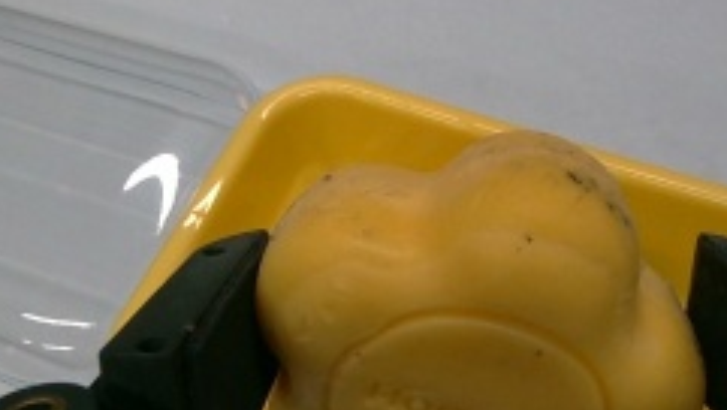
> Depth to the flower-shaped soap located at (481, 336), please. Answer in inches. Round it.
about 3 in
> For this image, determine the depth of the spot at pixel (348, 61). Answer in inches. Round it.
about 8 in
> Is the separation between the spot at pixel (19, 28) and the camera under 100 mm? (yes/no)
no
